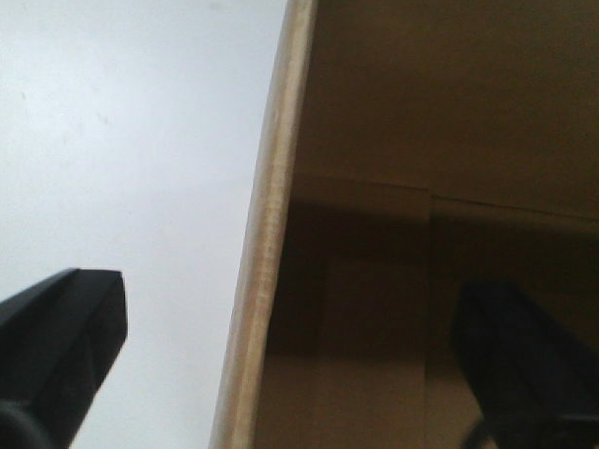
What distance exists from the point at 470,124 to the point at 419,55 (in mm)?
91

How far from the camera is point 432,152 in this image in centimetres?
35.9

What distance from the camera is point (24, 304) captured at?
0.10m

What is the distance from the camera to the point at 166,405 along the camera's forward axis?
0.34m

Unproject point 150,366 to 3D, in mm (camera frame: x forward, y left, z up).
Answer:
(342, 104, -100)

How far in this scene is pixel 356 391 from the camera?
0.36m

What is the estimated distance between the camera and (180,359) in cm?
34.7

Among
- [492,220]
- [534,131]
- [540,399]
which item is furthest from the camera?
[492,220]

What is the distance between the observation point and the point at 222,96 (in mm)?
412

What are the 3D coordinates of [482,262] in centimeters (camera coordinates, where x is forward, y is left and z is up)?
(41.6, -15.4, -3.2)

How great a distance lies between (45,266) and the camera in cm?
35.0

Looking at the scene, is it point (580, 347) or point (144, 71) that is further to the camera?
point (144, 71)

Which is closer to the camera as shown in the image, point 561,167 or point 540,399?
point 540,399

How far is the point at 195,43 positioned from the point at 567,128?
11.83 inches

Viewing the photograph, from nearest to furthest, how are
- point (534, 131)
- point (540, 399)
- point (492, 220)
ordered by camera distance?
1. point (540, 399)
2. point (534, 131)
3. point (492, 220)

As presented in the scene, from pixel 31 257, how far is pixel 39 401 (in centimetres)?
31.0

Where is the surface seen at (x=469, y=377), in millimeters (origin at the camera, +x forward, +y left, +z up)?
(114, -39, -35)

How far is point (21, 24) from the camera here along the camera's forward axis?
400 millimetres

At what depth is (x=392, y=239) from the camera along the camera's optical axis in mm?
410

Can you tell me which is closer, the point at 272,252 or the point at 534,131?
the point at 272,252

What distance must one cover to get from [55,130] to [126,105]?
5.9 centimetres

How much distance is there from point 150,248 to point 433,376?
0.776 feet
